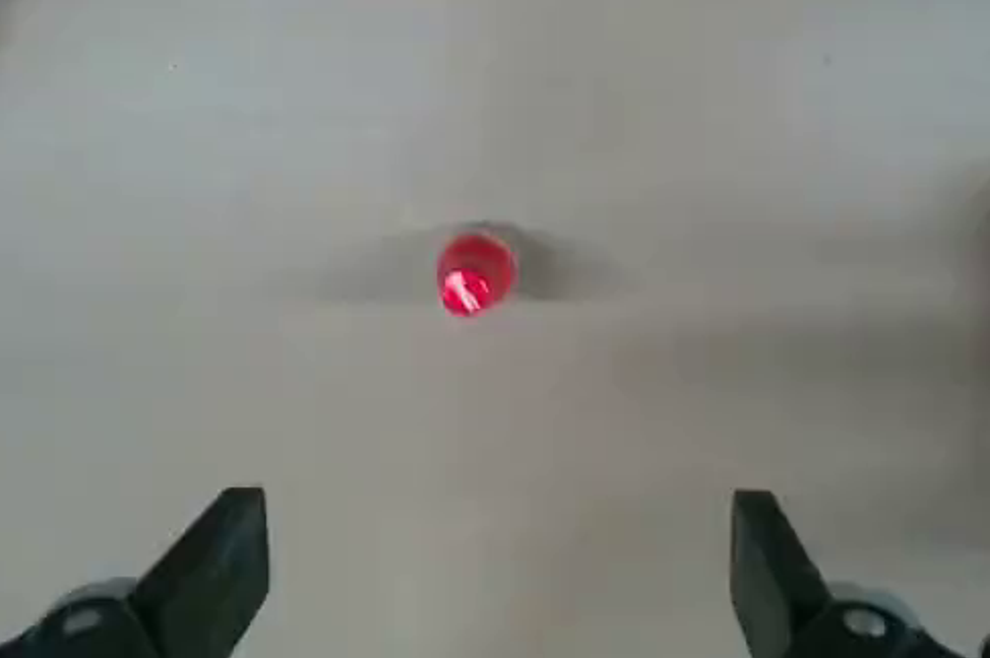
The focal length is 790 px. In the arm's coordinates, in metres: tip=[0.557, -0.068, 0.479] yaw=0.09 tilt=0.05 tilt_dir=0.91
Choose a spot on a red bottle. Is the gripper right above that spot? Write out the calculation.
Red bottle: at (476, 265)
Spot straight below the gripper: (524, 257)
Offset right in the image ≈ -0.029 m
Offset up in the image ≈ 0.008 m
Image right, in the arm's axes = (cos(yaw), sin(yaw)) = (cos(0.09), sin(0.09)) = (0.996, 0.090)
Image up, in the arm's axes = (-sin(yaw), cos(yaw)) = (-0.090, 0.996)
Move = offset right × image right + offset up × image up = -0.029 × (0.996, 0.090) + 0.008 × (-0.090, 0.996) = (-0.030, 0.005) m
Target = tip + move = (0.557, -0.068) + (-0.030, 0.005) = (0.527, -0.063) m
Distance to move = √((-0.030)² + 0.005²) = 0.030 m
Lined up (within 0.02 m)? 0.030 ≥ 0.02, so no
